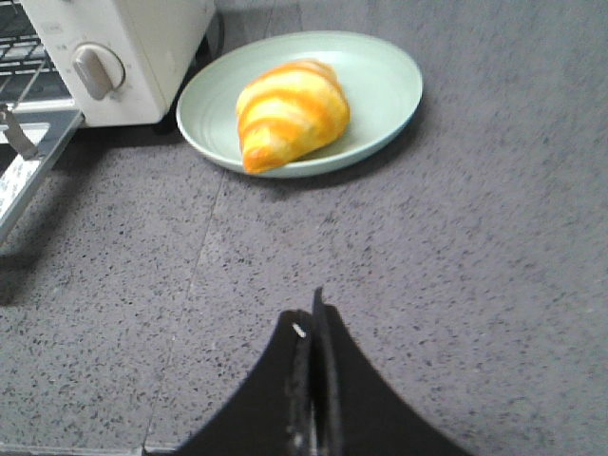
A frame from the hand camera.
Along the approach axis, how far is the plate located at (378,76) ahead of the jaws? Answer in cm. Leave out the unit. 32
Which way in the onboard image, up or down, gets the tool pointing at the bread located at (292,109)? up
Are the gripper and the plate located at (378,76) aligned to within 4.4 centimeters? No.
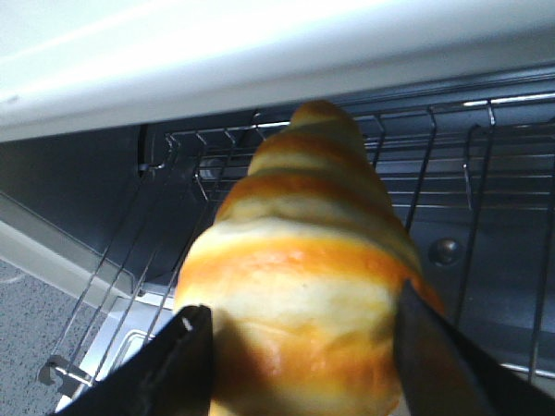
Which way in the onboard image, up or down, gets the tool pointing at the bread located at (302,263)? up
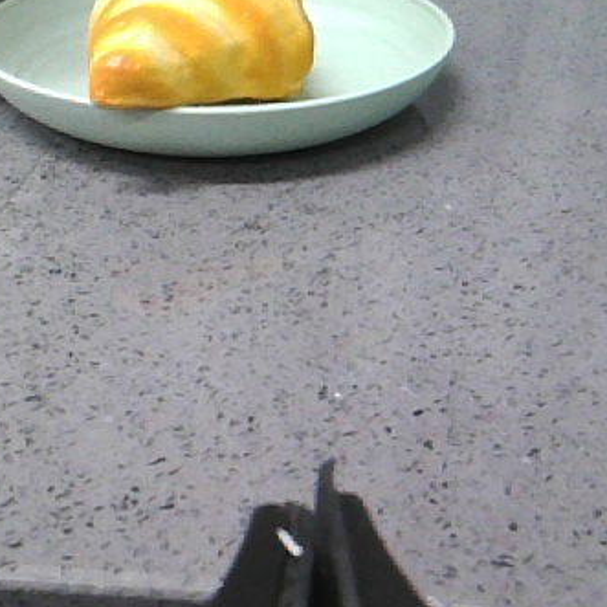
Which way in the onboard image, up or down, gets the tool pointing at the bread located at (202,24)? up
